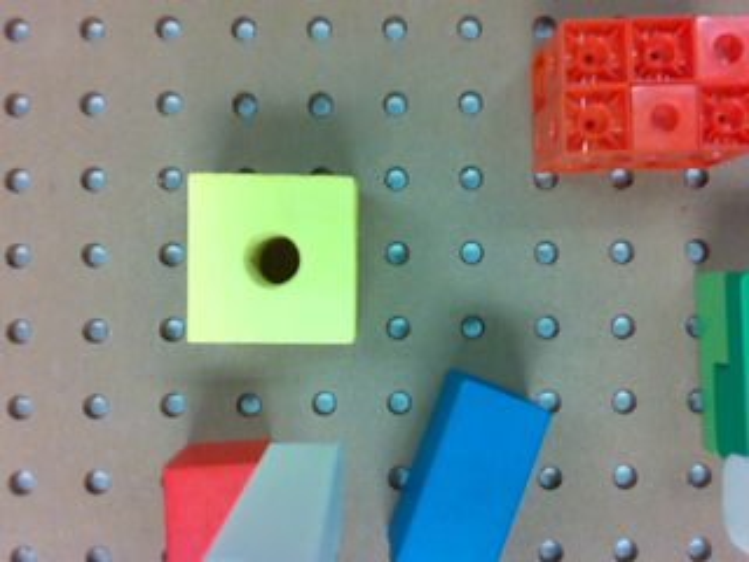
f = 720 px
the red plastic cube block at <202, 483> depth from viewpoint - 8 inches
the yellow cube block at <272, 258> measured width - 2 inches
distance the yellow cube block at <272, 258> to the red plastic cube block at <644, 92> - 5 inches
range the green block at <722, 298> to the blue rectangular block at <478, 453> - 4 inches
